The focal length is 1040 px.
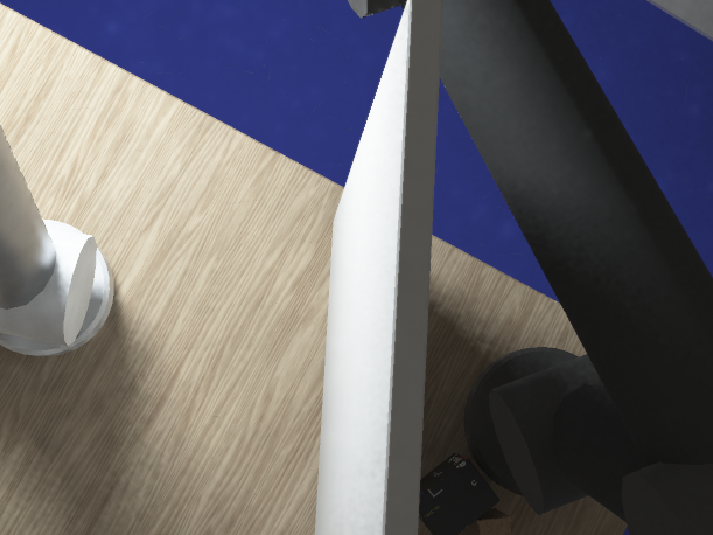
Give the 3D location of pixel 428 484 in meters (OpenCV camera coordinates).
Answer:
(0.066, 0.196, 0.940)

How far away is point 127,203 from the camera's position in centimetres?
100.2

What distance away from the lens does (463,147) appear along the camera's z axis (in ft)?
6.601

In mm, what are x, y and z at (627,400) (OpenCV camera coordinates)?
(150, 73, 574)

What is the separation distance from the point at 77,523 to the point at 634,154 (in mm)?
632

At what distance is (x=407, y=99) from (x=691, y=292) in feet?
0.758

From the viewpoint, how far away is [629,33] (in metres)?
2.065

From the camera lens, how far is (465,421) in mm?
992

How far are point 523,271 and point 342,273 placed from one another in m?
1.244

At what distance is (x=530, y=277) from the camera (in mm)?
1992

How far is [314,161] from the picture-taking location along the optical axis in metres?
1.986

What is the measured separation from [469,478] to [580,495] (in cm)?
12.4

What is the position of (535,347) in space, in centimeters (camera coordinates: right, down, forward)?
(16.9, 7.6, 98.5)

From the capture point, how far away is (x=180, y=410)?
0.983 metres

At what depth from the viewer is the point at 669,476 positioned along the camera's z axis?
54.3 centimetres

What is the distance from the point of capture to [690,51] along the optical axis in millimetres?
2070

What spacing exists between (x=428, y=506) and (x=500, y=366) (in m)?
0.150

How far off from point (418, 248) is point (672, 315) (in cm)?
20.8
